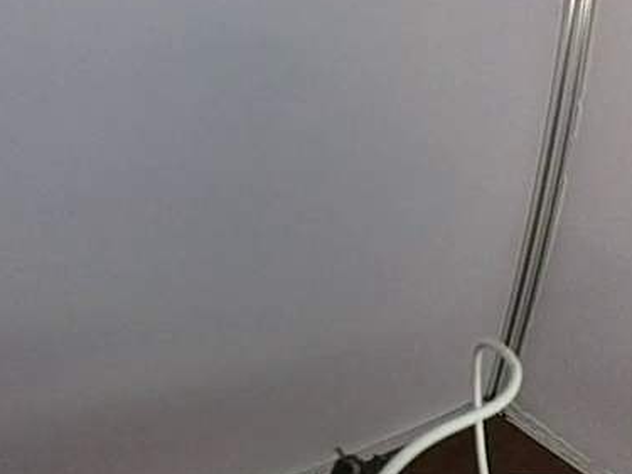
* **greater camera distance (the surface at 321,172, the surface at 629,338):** the surface at 629,338
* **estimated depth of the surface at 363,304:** 693 millimetres
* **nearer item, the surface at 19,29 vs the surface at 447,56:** the surface at 19,29
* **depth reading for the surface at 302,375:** 682 millimetres
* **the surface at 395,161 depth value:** 639 millimetres
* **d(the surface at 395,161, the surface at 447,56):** 138 millimetres
